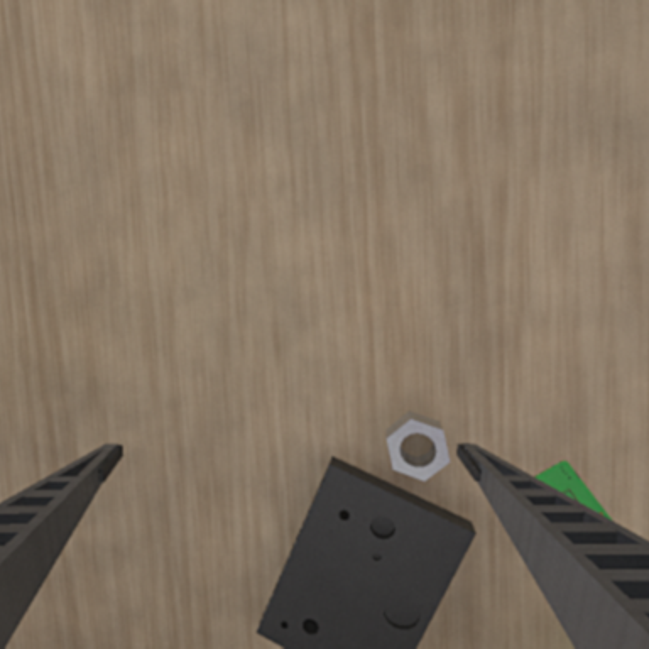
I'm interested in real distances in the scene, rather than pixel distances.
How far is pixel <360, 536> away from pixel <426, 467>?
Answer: approx. 73 millimeters
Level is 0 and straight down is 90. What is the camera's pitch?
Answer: approx. 81°
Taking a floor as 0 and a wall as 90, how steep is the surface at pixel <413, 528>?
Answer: approx. 0°
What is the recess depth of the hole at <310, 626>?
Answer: approx. 11 millimeters
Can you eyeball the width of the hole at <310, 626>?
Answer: approx. 13 millimeters
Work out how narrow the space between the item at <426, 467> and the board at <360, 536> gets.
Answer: approx. 19 millimeters
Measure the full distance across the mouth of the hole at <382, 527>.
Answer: approx. 18 millimeters
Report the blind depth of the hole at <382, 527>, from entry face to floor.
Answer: approx. 6 millimeters
